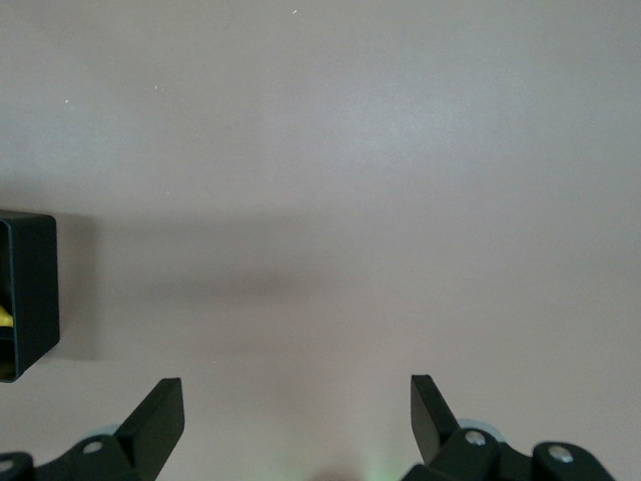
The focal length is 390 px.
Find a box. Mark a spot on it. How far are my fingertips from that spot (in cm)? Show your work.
Where the fingertips would meet: pixel (297, 383), depth ~ 16.4 cm
Box: pixel (28, 291), depth ~ 55.3 cm
Ahead = object depth - fingertip depth = 55.3 - 16.4 = 38.9 cm
Right of the fingertips ~ -41.4 cm
Down from the fingertips ~ 1.1 cm
Distance = sqrt(ahead**2 + right**2 + down**2) = sqrt(38.9**2 + (-41.4)**2 + 1.1**2) = 56.8 cm
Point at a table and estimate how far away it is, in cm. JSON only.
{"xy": [296, 412], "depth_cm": 66.9}
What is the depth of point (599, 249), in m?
0.601
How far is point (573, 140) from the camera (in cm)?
57.1
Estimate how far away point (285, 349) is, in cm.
64.7
